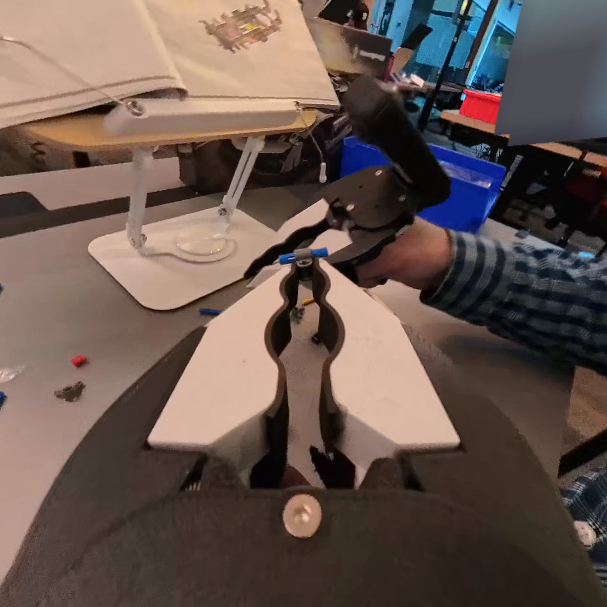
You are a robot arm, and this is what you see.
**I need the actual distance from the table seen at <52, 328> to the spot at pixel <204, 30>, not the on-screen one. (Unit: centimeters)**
They're about 30.7 centimeters apart.

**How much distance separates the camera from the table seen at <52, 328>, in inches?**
It's about 11.2 inches away.

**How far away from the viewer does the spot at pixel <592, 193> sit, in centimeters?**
158.5 centimeters.

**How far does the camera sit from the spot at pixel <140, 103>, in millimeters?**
About 226 millimeters from the camera.

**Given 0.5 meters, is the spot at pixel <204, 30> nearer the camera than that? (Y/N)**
Y

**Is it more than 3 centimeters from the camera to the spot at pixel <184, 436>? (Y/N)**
Y

